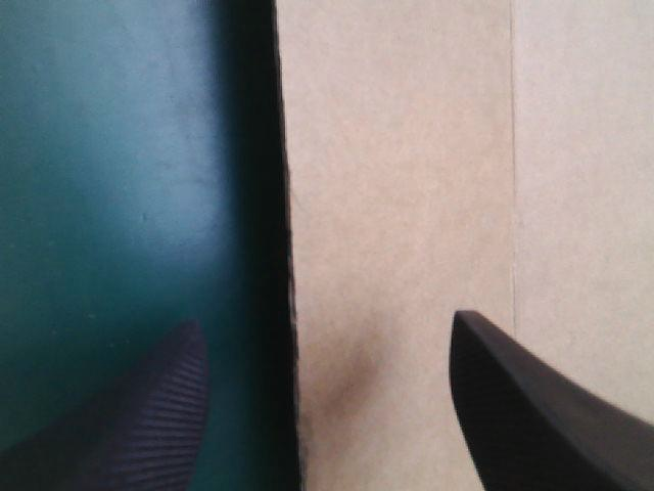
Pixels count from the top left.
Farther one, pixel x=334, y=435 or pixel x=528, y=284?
pixel x=528, y=284

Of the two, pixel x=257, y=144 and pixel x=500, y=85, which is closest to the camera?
pixel x=257, y=144

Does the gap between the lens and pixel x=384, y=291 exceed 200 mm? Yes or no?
no

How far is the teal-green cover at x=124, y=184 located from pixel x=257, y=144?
38 mm

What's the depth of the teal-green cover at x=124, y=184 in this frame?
138 mm

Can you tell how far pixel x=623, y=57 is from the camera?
211 mm

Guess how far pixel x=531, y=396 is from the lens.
80 mm

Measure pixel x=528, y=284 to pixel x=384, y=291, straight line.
76 mm

